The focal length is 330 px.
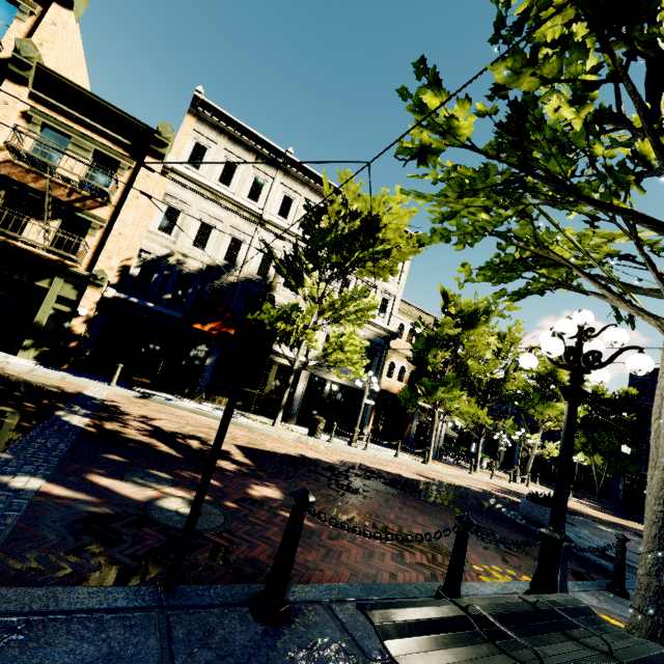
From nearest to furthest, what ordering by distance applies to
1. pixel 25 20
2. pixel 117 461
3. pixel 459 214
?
pixel 117 461, pixel 459 214, pixel 25 20

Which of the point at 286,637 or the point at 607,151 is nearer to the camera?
the point at 286,637

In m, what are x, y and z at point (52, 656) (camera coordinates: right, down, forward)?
(-1.40, 1.62, 1.66)

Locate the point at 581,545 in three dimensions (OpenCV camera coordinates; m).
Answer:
(6.25, 5.34, 8.32)

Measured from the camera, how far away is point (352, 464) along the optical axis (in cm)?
1143

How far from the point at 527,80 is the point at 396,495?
8461 mm

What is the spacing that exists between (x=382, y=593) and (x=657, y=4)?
548cm

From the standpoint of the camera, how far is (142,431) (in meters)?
7.52

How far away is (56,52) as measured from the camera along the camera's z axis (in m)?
13.8

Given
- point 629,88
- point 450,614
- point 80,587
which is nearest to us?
point 450,614

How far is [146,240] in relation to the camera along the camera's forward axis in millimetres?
15398

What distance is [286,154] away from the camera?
18.4m

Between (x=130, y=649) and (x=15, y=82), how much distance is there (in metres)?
19.3

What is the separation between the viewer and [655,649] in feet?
7.57

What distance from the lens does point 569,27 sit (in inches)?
301

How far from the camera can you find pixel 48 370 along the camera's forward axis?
11727 millimetres

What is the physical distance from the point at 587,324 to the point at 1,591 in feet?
20.0

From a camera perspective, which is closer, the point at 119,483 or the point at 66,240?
the point at 119,483

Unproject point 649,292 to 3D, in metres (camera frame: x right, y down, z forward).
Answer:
(5.09, -0.64, 5.32)

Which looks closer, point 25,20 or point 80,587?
point 80,587

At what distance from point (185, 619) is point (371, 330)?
1949 centimetres

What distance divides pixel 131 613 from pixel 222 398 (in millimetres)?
15455

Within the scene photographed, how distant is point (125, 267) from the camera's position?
14852mm
